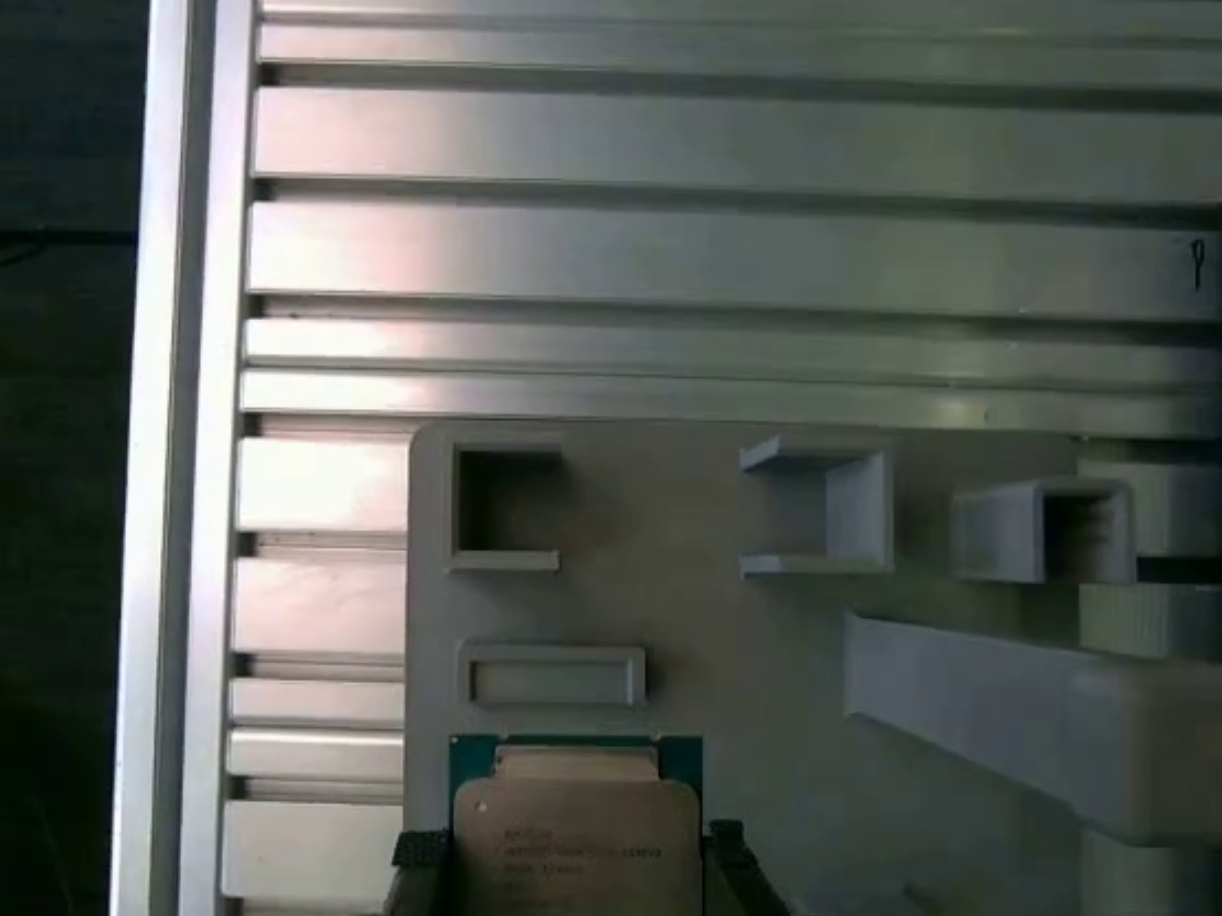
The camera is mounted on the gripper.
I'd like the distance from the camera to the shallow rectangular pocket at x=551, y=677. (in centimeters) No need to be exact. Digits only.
27
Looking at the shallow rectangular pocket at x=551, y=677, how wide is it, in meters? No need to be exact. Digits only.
0.02
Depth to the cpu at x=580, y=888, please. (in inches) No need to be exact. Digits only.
6
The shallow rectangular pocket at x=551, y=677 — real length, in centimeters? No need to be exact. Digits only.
6
